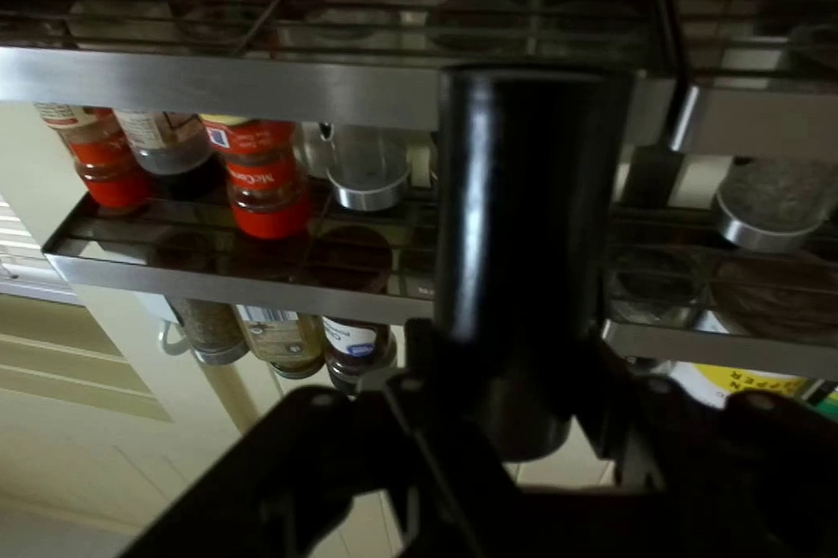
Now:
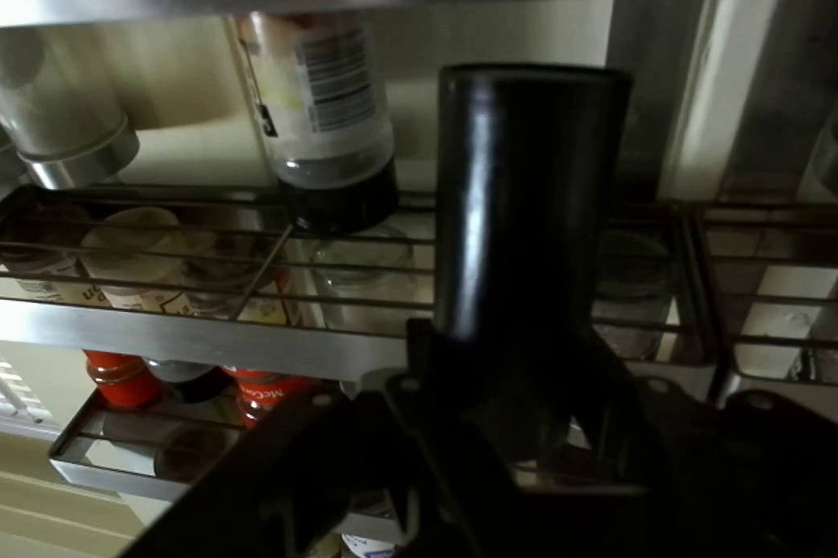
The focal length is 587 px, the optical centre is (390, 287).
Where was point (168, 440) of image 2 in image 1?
[159, 240]
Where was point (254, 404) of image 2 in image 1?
[246, 191]
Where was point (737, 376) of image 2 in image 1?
[697, 91]
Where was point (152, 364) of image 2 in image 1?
[142, 154]
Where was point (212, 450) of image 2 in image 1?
[203, 247]
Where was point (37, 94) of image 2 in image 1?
out of view
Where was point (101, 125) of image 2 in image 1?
out of view
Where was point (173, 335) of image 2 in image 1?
[172, 80]
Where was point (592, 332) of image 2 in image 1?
on the gripper
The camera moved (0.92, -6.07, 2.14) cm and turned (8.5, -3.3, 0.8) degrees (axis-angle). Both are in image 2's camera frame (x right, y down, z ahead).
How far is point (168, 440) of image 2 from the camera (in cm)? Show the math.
Match in image 1: (159, 240)
Lens distortion: small
Corrected for the turn = (159, 240) rotated by (-8.5, 3.3, -0.8) degrees = (197, 330)
Disparity in y = 330 - 440 = -110 px
Pixels from centre = 330 - 287 = 43 px
Depth = (focal length * move down - pixels from centre * move ahead) / disparity = (587 * (-6.07) - 43 * 2.14) / (-110) = (-3563.09 - 92.02) / (-110) = -3655.11 / (-110) = 33.2 cm
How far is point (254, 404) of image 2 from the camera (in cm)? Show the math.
Match in image 1: (246, 191)
Lens distortion: small
Corrected for the turn = (246, 191) rotated by (-8.5, 3.3, -0.8) degrees = (282, 281)
Disparity in y = 281 - 404 = -123 px
Pixels from centre = 281 - 287 = -6 px
Depth = (focal length * move down - pixels from centre * move ahead) / disparity = (587 * (-6.07) - (-6) * 2.14) / (-123) = (-3563.09 - (-12.84)) / (-123) = -3550.25 / (-123) = 28.9 cm
